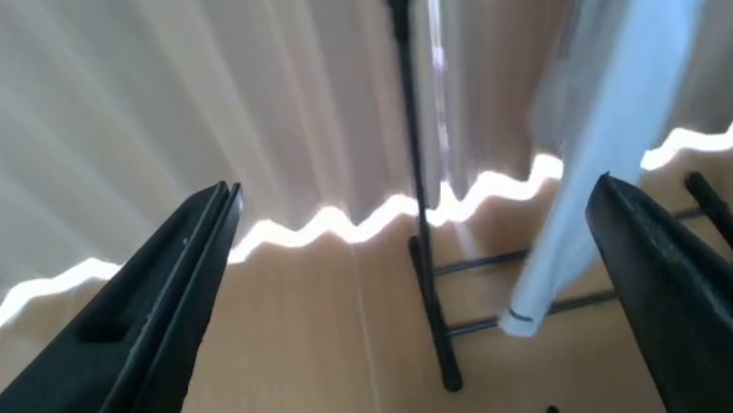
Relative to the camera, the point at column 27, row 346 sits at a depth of 131.8 cm.
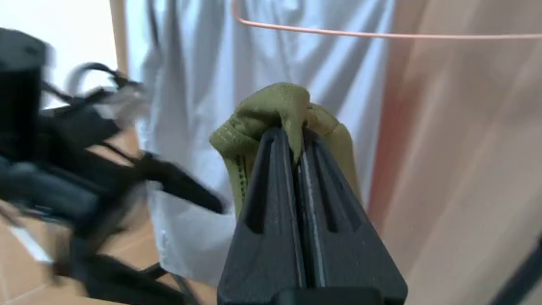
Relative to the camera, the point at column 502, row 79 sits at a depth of 56.8 cm.
